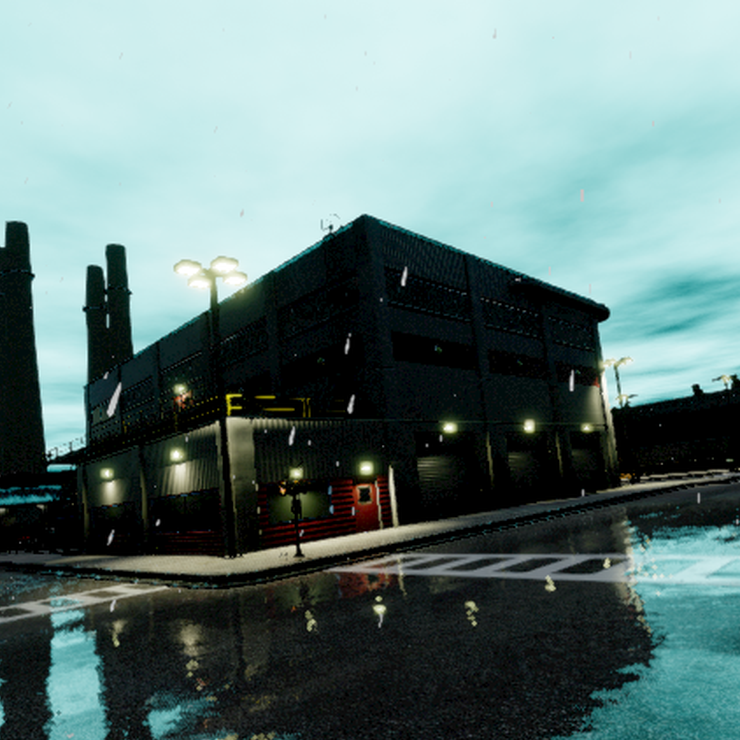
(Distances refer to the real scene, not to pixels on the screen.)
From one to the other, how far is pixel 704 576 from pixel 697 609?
2.31 metres

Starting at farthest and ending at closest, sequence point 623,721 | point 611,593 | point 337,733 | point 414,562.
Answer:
point 414,562
point 611,593
point 337,733
point 623,721

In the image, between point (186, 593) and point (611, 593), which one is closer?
point (611, 593)

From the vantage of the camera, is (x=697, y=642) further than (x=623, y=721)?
Yes

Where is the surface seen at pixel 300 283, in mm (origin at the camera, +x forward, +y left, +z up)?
(31814, 3698, 4533)

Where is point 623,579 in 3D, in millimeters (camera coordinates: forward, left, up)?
(9122, -4389, -3649)

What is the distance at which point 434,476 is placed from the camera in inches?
1103

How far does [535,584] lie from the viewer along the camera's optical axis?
9.54 m

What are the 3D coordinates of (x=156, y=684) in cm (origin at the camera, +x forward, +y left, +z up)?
(632, 247, -370)

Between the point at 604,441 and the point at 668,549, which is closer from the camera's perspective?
the point at 668,549

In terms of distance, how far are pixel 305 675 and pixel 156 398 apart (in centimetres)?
4129

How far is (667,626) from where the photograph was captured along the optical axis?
6.18 metres

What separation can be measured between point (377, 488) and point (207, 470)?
743 centimetres

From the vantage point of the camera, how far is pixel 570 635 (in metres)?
6.29

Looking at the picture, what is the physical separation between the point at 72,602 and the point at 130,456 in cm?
1385

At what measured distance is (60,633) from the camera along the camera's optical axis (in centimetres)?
1009

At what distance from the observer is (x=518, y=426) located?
3372cm

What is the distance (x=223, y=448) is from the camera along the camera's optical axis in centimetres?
1912

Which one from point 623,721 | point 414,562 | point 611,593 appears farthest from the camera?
point 414,562

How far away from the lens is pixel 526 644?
616 cm

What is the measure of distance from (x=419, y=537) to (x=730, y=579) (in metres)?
10.9

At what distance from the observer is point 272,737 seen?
4467 mm

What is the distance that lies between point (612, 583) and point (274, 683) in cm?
601
